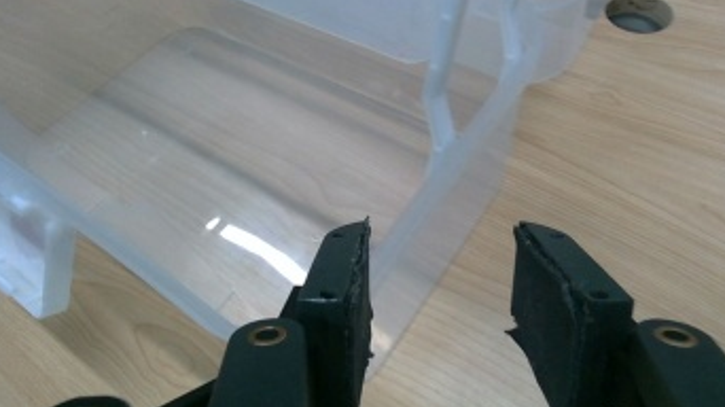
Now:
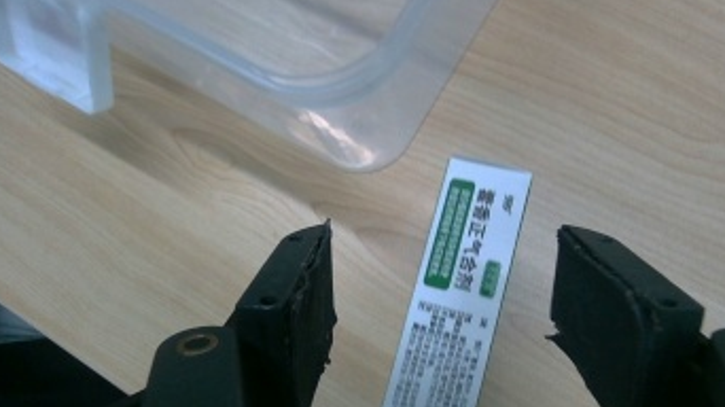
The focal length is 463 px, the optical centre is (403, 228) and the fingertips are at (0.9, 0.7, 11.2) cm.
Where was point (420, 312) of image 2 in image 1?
out of view
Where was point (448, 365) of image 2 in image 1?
out of view
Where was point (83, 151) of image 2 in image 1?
[36, 341]
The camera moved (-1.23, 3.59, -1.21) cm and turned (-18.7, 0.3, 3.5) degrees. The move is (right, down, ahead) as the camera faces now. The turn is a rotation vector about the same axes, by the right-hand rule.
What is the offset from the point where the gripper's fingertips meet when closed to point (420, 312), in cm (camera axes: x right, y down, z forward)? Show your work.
Same point in image 1: out of view, so can't triangulate
Depth ≈ 14.1 cm
Right of the camera = (x − centre x) × depth ÷ focal length = (420 − 403) × 14.1 ÷ 463 = 0.5 cm
Down from the camera = (y − centre y) × depth ÷ focal length = (312 − 228) × 14.1 ÷ 463 = 2.6 cm
From the fingertips = (right, down, depth) − fingertips = (0.5, 2.6, 14.1) − (0.9, 0.7, 11.2) = (-0.4, 1.9, 2.9) cm
Would the fingertips close on that exact spot? no
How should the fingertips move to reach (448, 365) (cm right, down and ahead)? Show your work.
Same point in image 1: out of view, so can't triangulate
Depth ≈ 13.7 cm
Right of the camera = (x − centre x) × depth ÷ focal length = (448 − 403) × 13.7 ÷ 463 = 1.3 cm
Down from the camera = (y − centre y) × depth ÷ focal length = (365 − 228) × 13.7 ÷ 463 = 4.1 cm
From the fingertips = (right, down, depth) − fingertips = (1.3, 4.1, 13.7) − (0.9, 0.7, 11.2) = (0.4, 3.4, 2.5) cm
Would the fingertips close on that exact spot? no
